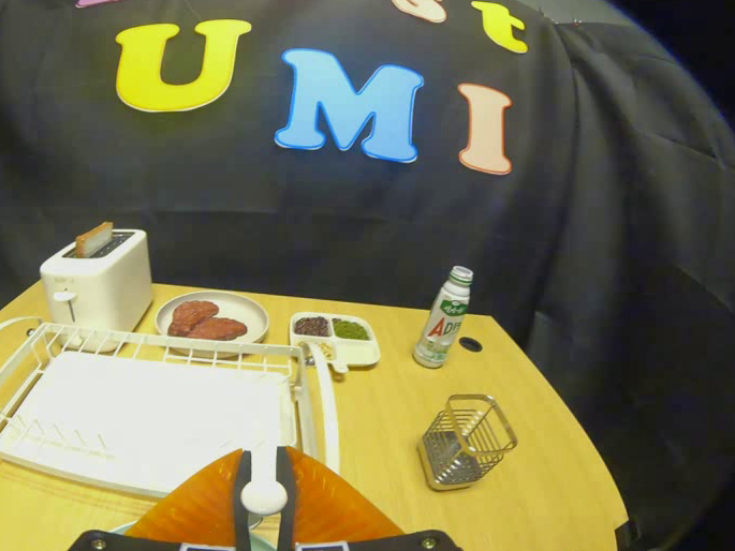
I need to know: is the white dish rack seen at (132,414) over 70 cm from the camera? (yes/no) no
Taking the surface at (290,363) as the closer one, how much farther is the divided dish seen at (336,336) in cm? No need to be exact. Measured from the camera, the divided dish seen at (336,336) sits behind the surface at (290,363) by 13 cm.
Find the distance between the white toaster seen at (97,282) and the camera. (Unit: cm) No need to be exact. The picture puts the white toaster seen at (97,282) at a depth of 38 cm.
Please report the distance between the lens and the wooden table seen at (518,516). (Unit: cm) No need to be exact. The depth at the wooden table seen at (518,516) is 30 cm.
